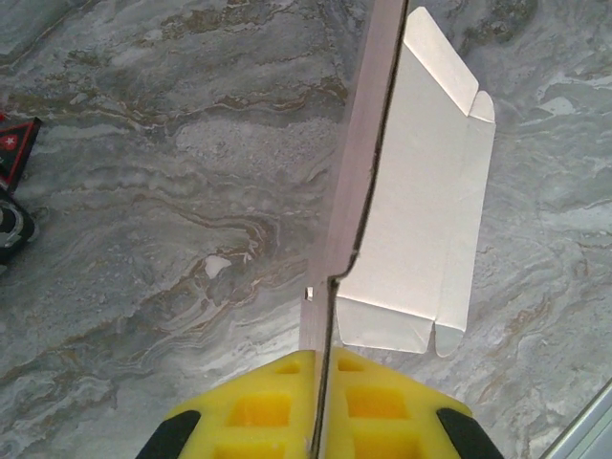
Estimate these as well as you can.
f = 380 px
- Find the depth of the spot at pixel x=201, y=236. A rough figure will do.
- Roughly 325mm from the viewpoint.
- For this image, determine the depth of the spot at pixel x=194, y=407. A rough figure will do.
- Roughly 65mm.
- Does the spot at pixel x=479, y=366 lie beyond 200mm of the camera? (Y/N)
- Y.
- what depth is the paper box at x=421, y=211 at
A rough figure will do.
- 295mm.
